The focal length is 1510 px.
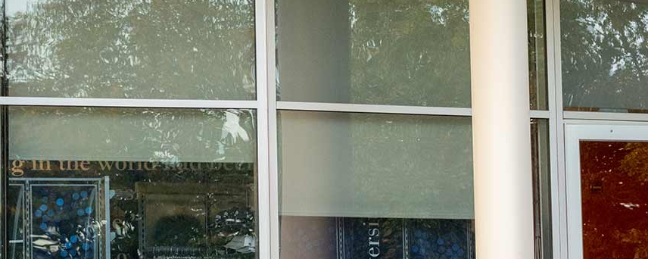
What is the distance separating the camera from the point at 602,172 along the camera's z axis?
470 inches

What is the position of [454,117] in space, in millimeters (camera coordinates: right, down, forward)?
(1009, -90, 11708)

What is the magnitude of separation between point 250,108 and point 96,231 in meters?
1.45

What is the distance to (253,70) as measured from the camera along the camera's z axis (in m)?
11.3

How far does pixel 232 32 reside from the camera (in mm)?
11325

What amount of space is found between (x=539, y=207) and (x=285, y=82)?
2254 mm

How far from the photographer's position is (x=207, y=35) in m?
11.3

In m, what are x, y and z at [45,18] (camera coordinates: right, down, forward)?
(-2.05, -0.82, 11.11)

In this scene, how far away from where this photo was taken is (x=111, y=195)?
11.0 m

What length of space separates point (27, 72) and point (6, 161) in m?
0.68

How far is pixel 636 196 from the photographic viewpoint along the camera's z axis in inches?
469

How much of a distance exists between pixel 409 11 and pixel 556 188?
70.7 inches

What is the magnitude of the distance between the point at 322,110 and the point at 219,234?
1216mm

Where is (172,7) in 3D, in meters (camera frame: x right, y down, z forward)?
(-1.14, -0.91, 11.32)

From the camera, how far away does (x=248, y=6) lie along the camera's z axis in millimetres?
11374

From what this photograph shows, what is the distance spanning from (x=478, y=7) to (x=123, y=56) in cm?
272

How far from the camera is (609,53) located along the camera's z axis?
12060 mm

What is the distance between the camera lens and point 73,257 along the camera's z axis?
1087 cm
